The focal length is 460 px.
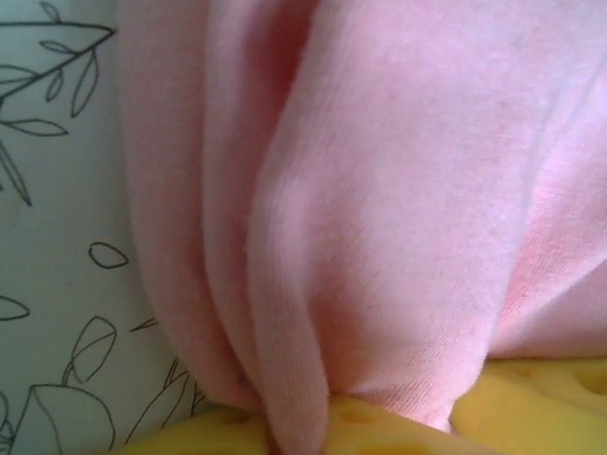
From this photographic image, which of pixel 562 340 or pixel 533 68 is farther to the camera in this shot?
pixel 562 340

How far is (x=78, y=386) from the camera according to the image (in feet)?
0.22

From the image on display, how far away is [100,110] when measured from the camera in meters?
0.06

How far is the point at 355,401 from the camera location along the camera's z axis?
85mm

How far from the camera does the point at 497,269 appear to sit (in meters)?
0.10

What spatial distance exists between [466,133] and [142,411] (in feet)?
0.25

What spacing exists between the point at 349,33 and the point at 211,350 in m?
0.06

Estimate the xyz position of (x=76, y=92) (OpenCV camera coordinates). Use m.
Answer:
(-0.031, -0.018, 0.061)

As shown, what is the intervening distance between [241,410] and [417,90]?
0.210 feet

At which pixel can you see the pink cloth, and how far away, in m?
(410, 199), 0.082 m

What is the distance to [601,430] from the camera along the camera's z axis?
85 mm

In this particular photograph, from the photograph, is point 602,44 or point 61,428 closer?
point 61,428

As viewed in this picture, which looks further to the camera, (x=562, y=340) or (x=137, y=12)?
(x=562, y=340)

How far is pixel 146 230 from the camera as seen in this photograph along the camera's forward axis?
70 mm

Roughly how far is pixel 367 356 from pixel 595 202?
0.222 feet

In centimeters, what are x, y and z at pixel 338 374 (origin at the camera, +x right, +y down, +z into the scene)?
(0.6, 2.7, 8.3)

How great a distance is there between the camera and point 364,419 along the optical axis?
7.8cm

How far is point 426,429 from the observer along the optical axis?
7.3 cm
